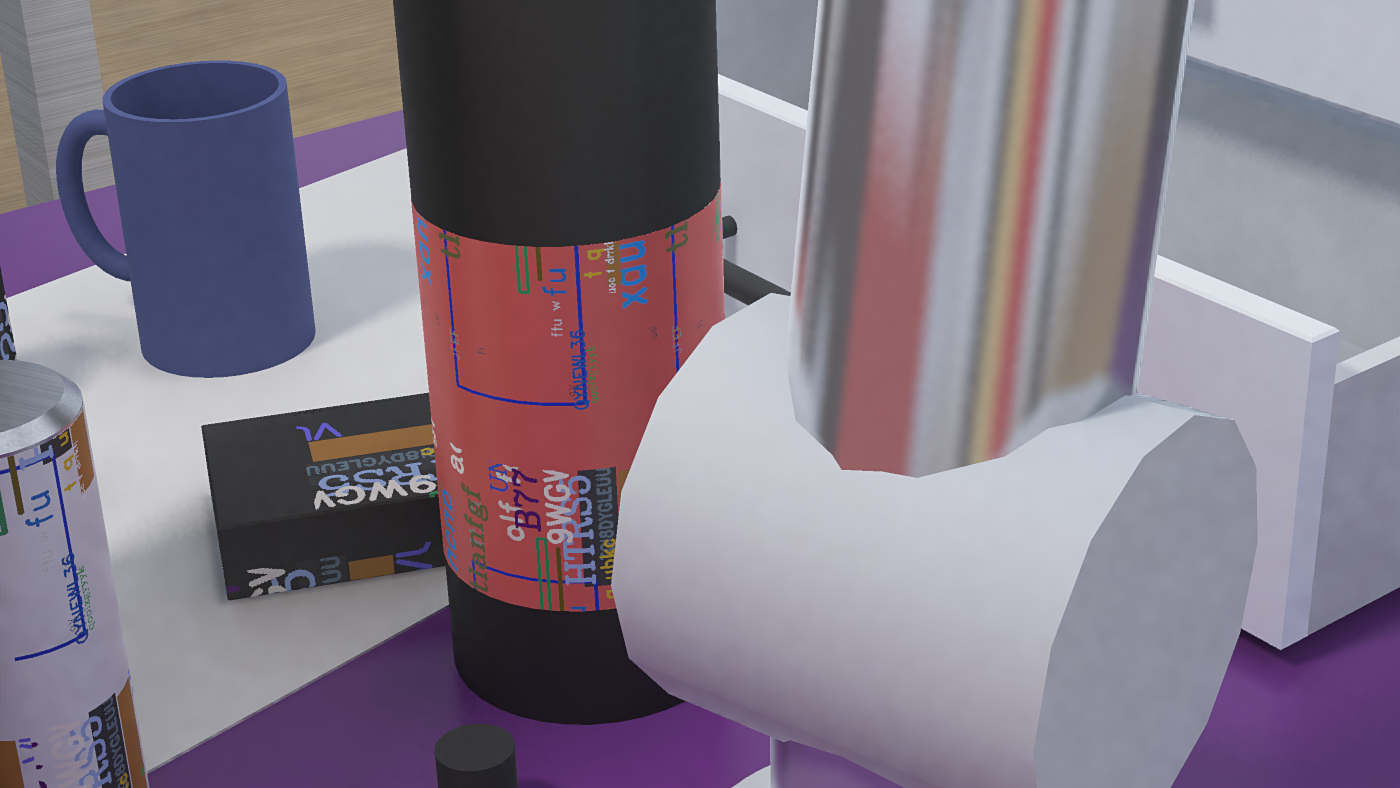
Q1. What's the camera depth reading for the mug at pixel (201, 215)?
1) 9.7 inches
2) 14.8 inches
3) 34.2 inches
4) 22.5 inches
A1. 3)

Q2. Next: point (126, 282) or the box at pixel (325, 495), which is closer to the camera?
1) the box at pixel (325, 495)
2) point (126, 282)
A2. 1)

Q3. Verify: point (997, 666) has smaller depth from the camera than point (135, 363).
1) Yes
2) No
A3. 1)

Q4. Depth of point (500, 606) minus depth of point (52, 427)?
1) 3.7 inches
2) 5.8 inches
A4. 1)

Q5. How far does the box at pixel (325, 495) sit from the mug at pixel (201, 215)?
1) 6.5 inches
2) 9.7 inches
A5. 1)

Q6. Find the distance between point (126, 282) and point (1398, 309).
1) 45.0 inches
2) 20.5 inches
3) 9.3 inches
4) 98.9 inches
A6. 2)

